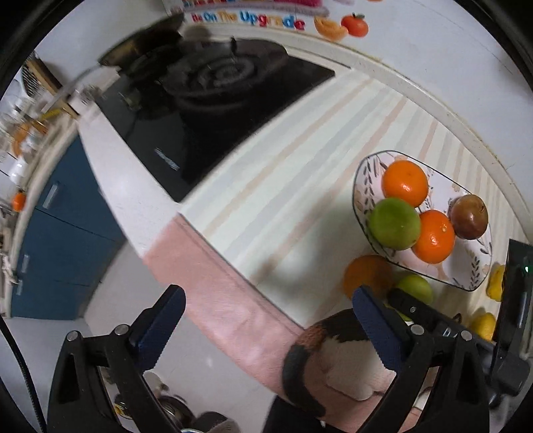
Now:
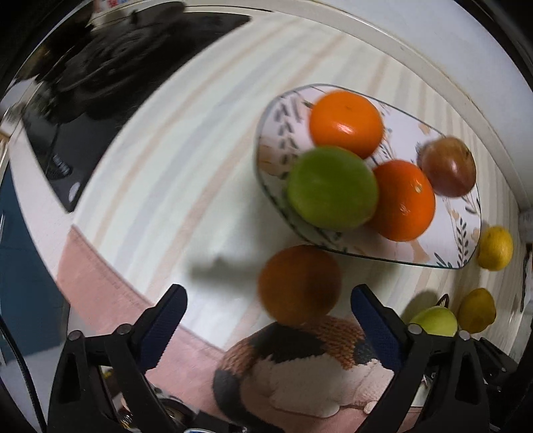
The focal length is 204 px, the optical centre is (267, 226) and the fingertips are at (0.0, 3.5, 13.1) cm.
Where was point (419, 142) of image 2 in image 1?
[451, 197]
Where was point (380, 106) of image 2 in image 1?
[427, 170]
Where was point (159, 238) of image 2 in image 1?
[271, 240]
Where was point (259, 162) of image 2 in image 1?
[354, 201]
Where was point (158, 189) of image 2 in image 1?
[273, 204]
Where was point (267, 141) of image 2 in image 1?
[358, 187]
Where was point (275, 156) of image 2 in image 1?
[362, 198]
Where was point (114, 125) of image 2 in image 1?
[228, 141]
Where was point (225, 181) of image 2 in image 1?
[326, 208]
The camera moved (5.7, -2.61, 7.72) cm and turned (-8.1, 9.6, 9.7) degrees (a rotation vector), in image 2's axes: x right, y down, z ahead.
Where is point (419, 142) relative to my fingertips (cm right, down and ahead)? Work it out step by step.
Same point in image 1: (451, 197)
Lens distortion: too large to triangulate
Depth ≈ 16.4 cm
Right of the camera ≈ 16.7 cm
Down from the camera ≈ -9.3 cm
Offset = (right, down, depth) - fingertips = (16.7, -9.3, 16.4) - (0.0, 3.5, 13.1) = (16.7, -12.8, 3.3) cm
Is that point where the fingertips would close? no
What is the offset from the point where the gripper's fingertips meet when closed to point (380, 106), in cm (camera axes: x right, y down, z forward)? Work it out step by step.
Same point in image 1: (427, 170)
Lens distortion: significant, but it mostly cancels in the depth
Without the rotation = (427, 170) rotated by (8.1, -9.6, -9.7) degrees = (372, 123)
Parallax in y = 123 - 106 = 17 px
Pixels from centre = 123 - 226 = -103 px
Depth = (focal length · move down - pixels from centre · move ahead) / parallax = (204 · (-2.61) - (-103) · 7.72) / 17 = (-532.44 - (-795.16)) / 17 = 262.72 / 17 = 15.5 cm
Right of the camera ≈ 11.3 cm
Down from the camera ≈ -12.0 cm
Offset = (right, down, depth) - fingertips = (11.3, -12.0, 15.5) - (0.0, 3.5, 13.1) = (11.3, -15.5, 2.4) cm
Is that point where the fingertips would close? no
